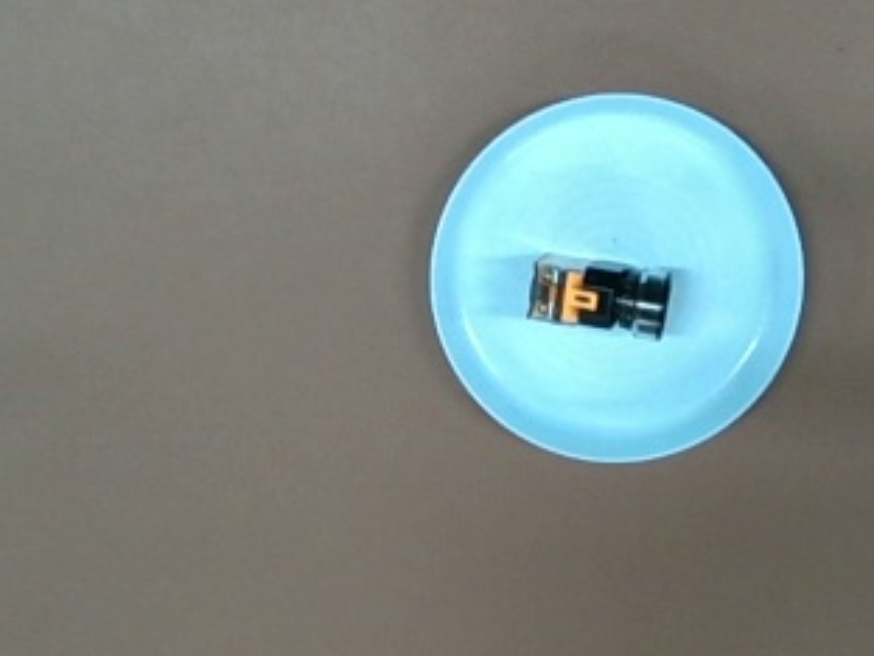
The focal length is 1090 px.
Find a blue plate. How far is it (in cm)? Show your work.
Pixel: (637, 180)
Opposite edges: (432, 277), (802, 277)
Span in pixels = 802 - 432 = 370 px
True span ≈ 18.5 cm
Depth = focal length · true span / span in pixels = 1090 · 18.5 / 370 = 54.5 cm
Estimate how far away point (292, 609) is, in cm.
60.3
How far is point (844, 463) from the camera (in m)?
0.581
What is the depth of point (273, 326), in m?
0.568
